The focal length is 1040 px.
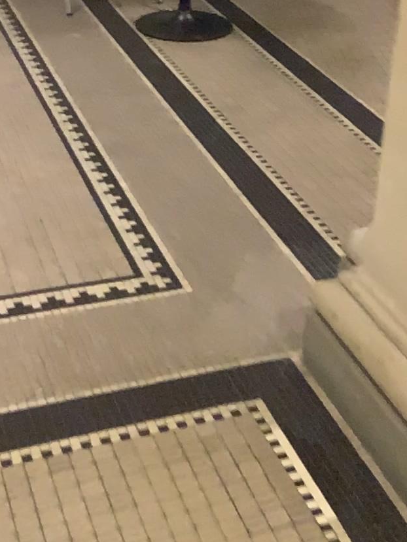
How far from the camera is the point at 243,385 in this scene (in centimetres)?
234

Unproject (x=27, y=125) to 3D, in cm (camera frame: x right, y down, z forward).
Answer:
(-60, -49, 351)

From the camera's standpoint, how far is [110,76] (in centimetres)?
392

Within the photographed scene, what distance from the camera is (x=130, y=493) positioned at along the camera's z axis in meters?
2.05

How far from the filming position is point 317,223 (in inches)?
118

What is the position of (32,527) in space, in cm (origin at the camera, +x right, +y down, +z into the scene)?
(-31, 46, 197)

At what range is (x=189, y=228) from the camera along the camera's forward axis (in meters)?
2.94

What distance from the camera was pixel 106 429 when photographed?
7.23ft

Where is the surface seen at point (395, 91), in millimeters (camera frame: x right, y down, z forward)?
(374, -347, 1999)

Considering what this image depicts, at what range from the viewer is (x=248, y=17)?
4628 millimetres

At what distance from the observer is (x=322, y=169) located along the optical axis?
10.8 ft

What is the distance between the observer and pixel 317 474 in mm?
2099
